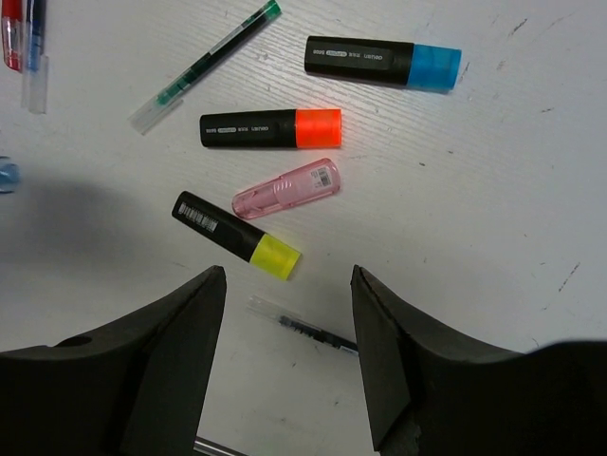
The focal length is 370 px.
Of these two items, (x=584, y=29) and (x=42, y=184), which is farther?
(x=42, y=184)

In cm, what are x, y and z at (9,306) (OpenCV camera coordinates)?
(-27.1, 6.7, 33.9)

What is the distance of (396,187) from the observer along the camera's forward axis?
282 millimetres

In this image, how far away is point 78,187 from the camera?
0.308 metres

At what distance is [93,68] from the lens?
0.939 ft

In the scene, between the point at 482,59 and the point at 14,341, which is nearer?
the point at 482,59

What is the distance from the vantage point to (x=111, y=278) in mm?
322

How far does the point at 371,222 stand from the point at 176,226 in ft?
0.518

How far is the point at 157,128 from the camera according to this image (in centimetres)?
29.1

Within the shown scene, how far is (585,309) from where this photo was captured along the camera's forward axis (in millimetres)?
286

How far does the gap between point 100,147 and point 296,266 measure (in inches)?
7.32

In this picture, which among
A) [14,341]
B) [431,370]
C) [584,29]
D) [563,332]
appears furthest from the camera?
[14,341]

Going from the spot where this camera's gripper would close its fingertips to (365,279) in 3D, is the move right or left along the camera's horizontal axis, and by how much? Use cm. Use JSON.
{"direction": "right", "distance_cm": 2.8}

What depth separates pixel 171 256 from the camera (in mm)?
312

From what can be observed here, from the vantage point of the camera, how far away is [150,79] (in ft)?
0.930

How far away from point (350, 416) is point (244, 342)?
115 mm

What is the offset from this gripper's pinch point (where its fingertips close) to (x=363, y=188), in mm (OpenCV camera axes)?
(52, -51, 135)

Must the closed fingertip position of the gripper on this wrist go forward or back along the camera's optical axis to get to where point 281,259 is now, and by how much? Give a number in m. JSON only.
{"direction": "forward", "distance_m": 0.138}

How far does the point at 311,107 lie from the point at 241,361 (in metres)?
0.220

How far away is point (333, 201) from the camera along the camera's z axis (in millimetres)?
289

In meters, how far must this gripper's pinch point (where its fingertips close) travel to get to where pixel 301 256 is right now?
0.151

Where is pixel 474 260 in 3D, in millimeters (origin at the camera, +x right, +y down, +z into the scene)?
(132, 21, 287)

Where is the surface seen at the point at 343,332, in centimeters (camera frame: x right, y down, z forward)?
(3.3, 8.2, 31.0)

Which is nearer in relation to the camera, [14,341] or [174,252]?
[174,252]

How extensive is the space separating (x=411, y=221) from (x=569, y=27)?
166 millimetres

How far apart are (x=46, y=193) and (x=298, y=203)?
0.215m

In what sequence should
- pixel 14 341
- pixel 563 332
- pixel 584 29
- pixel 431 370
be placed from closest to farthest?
1. pixel 431 370
2. pixel 584 29
3. pixel 563 332
4. pixel 14 341
